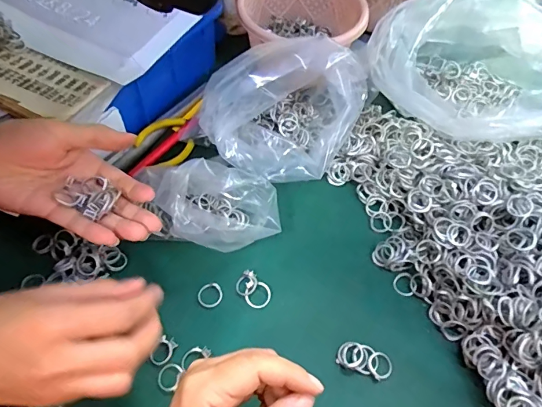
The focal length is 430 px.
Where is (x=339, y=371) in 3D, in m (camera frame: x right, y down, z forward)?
(0.057, 0.140, 0.355)

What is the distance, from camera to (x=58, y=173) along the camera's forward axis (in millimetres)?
327

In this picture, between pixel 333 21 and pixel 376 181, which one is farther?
pixel 333 21

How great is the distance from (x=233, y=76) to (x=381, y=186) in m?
0.185

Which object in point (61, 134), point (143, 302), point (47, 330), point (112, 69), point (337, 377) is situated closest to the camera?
point (47, 330)

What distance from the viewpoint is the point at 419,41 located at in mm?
399

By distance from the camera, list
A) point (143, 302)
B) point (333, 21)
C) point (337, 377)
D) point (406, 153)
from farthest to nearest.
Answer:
point (333, 21), point (406, 153), point (337, 377), point (143, 302)

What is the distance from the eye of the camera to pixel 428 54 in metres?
0.560

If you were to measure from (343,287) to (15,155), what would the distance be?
0.963 ft

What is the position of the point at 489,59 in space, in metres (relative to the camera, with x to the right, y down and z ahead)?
(0.280, -0.185, 0.547)

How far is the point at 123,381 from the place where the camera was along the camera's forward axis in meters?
0.257

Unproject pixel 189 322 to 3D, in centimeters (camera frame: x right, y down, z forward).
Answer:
(-7.0, 10.3, 36.9)

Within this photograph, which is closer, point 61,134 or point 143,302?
point 143,302

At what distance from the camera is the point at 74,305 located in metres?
0.257

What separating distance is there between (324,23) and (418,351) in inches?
16.19

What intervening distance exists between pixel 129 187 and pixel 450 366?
0.300 meters

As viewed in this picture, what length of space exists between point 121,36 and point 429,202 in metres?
0.347

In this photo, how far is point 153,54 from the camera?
16.42 inches

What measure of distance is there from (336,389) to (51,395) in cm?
21.2

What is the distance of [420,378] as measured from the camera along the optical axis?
0.350m

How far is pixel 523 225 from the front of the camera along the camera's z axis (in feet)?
1.215

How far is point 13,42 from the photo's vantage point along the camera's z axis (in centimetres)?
42.0

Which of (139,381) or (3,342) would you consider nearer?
(3,342)
